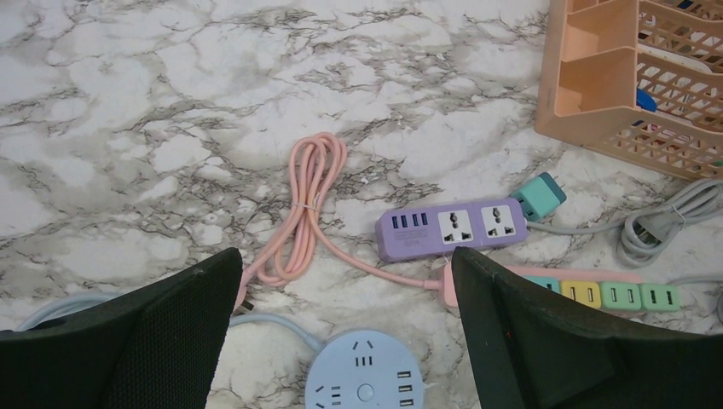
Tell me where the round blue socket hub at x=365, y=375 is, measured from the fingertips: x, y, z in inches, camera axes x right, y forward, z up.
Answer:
0.3, 7.3, -5.2
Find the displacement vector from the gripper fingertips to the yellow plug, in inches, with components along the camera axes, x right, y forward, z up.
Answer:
8.4, 7.5, -2.4
